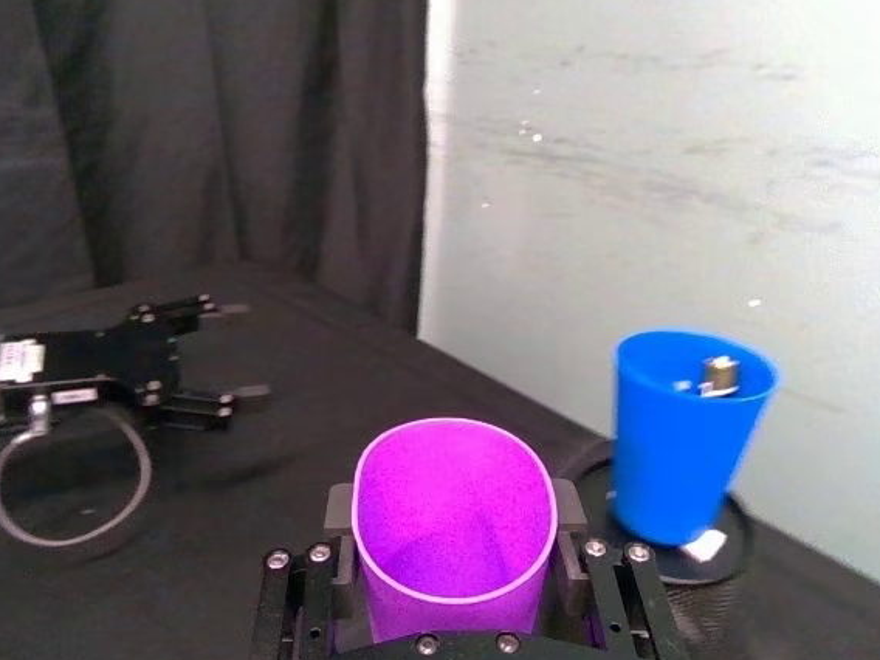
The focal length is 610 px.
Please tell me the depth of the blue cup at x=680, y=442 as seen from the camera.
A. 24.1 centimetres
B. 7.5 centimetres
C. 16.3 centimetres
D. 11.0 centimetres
A
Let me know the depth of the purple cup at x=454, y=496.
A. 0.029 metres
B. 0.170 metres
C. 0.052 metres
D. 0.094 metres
B
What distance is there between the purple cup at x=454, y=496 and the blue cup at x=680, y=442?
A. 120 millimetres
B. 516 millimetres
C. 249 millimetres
A
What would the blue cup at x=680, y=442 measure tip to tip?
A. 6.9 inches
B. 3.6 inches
B
